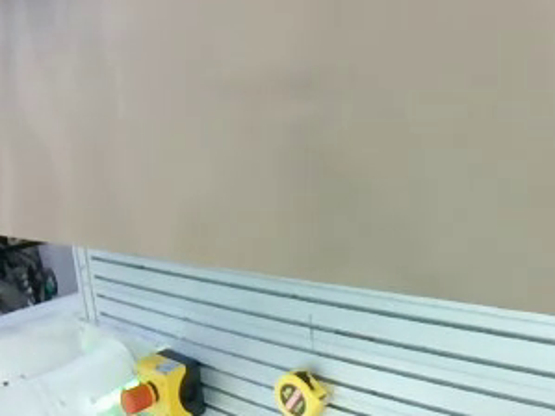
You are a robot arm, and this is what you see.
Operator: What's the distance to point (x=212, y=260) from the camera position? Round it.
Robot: 23 in
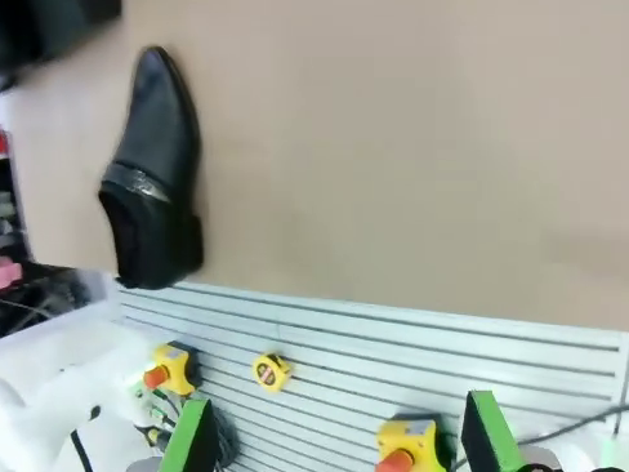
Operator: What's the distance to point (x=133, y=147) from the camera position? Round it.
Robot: 19 in
